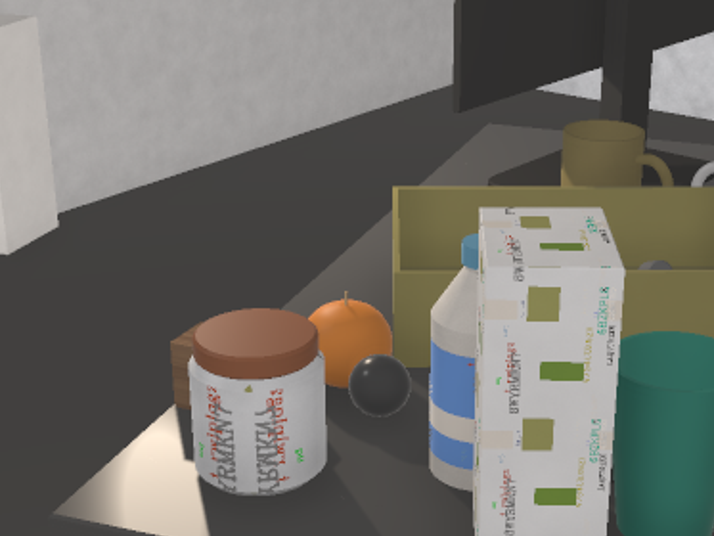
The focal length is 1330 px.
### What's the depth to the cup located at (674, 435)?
Estimated at 0.72 meters.

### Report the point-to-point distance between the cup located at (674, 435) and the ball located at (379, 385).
Best guess: 0.23 meters.

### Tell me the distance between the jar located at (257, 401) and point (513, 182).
Somewhere around 0.64 meters.

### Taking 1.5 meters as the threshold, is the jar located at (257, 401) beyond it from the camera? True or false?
False

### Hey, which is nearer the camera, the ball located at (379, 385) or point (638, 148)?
Looks like the ball located at (379, 385).

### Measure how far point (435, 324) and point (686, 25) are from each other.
0.77 meters

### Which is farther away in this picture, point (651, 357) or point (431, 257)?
Point (431, 257) is the more distant one.

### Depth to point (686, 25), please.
Close to 1.44 meters.

